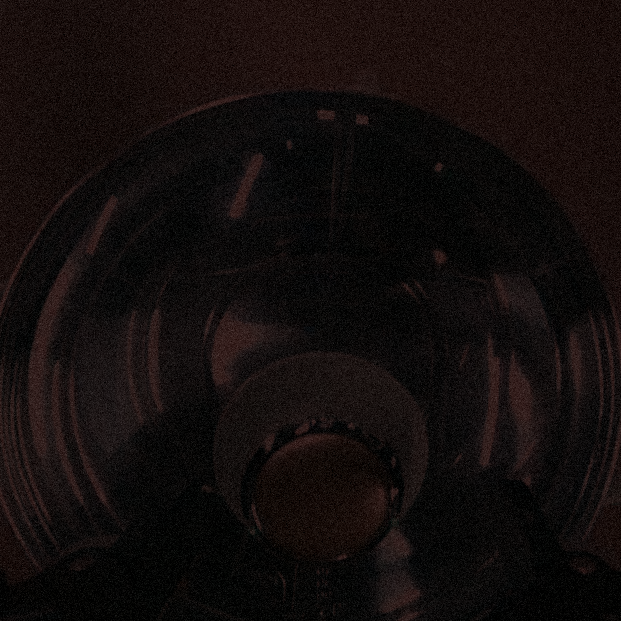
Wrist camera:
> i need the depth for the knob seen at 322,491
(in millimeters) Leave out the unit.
128
